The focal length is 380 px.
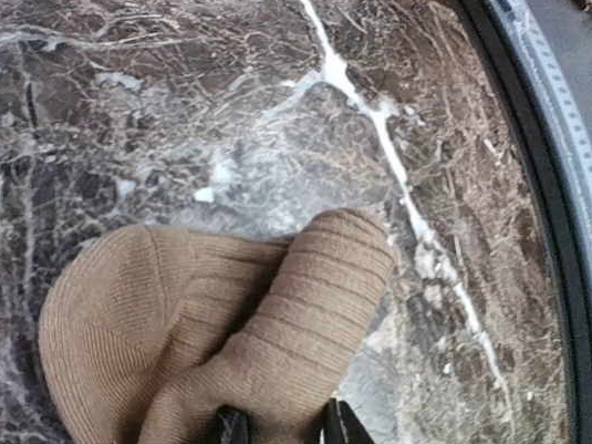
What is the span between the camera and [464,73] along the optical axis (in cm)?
18.6

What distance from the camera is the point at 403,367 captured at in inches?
5.15

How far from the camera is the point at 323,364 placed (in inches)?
3.40

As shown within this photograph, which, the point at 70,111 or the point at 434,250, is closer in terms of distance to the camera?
the point at 70,111

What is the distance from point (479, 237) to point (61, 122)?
173 millimetres

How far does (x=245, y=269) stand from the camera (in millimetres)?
102

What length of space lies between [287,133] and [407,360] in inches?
3.71

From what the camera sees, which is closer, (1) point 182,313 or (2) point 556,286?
(1) point 182,313

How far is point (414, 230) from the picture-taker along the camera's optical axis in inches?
5.72

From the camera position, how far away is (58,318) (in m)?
0.070

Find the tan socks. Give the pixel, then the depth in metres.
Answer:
(209, 338), 0.094 metres

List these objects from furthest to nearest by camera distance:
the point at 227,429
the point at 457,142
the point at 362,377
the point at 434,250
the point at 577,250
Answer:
the point at 577,250
the point at 457,142
the point at 434,250
the point at 362,377
the point at 227,429

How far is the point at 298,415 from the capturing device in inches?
3.27

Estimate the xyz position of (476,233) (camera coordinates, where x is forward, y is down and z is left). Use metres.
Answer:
(0.161, 0.005, -0.082)

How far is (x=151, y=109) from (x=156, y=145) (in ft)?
0.043

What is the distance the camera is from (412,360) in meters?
0.133

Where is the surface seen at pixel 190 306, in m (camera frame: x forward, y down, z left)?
(0.095, 0.022, 0.027)

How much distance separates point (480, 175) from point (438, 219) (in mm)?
42
